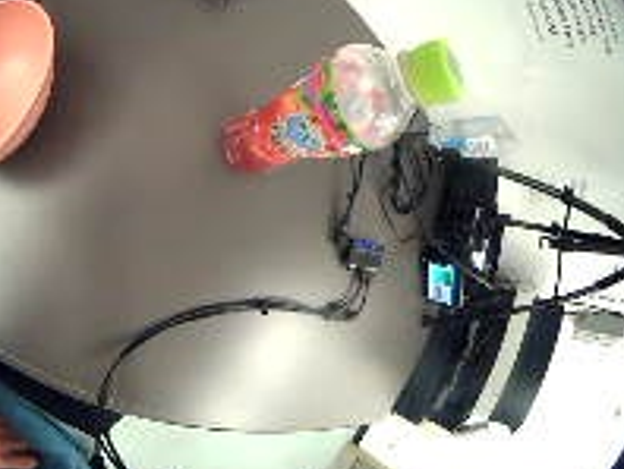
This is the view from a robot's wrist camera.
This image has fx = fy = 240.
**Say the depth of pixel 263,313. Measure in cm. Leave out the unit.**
28.0

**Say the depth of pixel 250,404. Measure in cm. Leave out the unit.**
29.0

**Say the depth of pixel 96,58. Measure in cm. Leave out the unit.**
13.1

